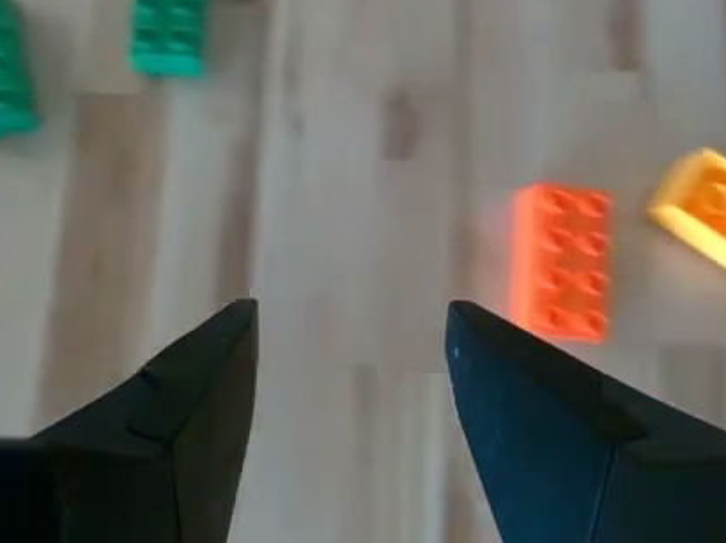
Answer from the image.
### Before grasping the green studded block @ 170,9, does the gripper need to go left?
Yes.

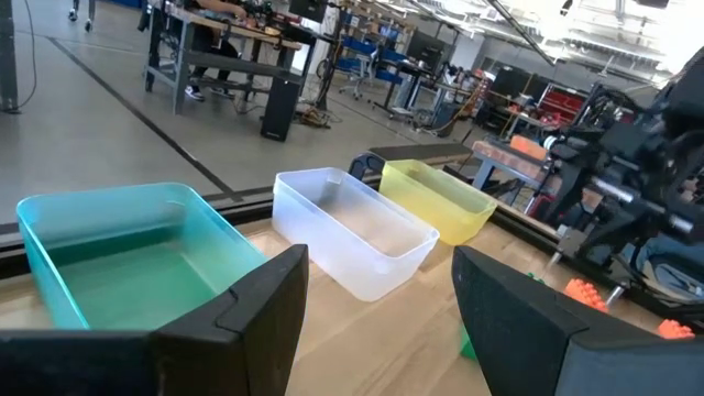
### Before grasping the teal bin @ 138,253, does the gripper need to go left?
Yes.

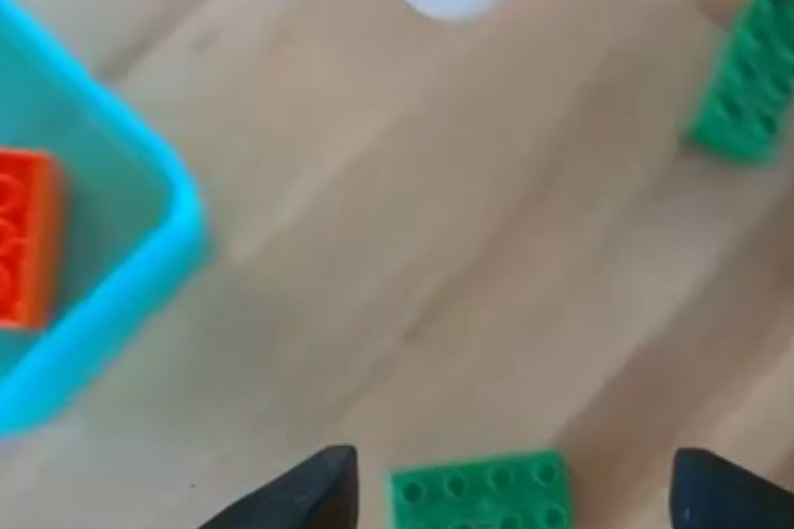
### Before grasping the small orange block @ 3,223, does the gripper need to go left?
Yes.

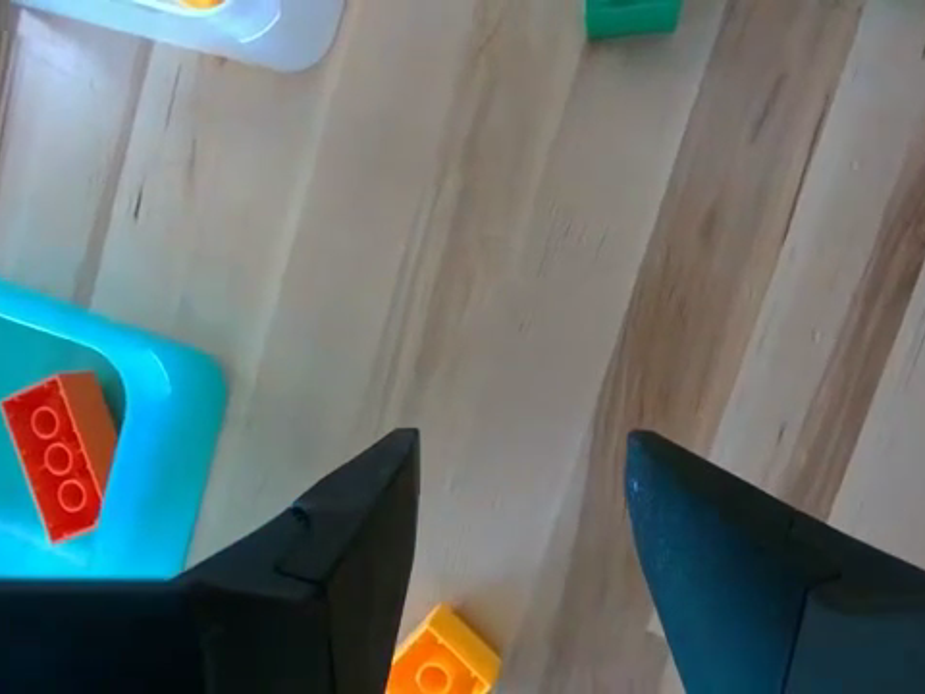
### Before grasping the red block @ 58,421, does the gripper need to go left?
Yes.

